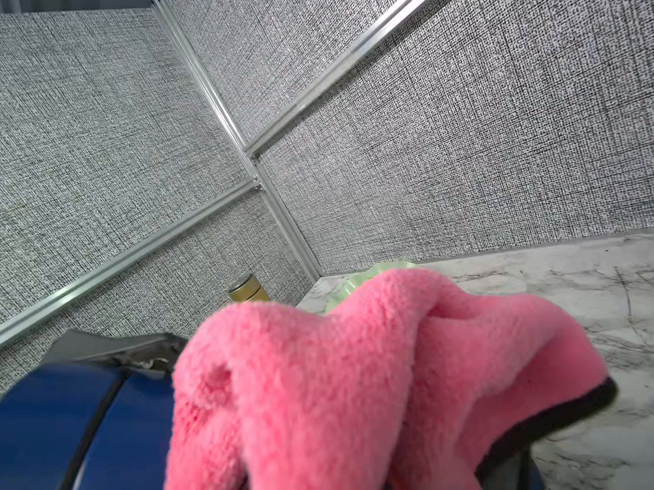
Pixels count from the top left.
Give the depth of the spot at pixel (184, 210) relative to the camera. In centimetres, please.
Answer:
Roughly 72.8 cm
Which sits further from the lens, the spot at pixel (16, 273) or the spot at pixel (185, 45)?
Answer:
The spot at pixel (185, 45)
Tell me how far into the scene the spot at pixel (201, 91) sits, measured from the camera. In centimetres, please.
Answer:
Roughly 80.2 cm
i need the depth for the spot at pixel (88, 309)
In centimetres, please.
Answer:
Roughly 58.0 cm
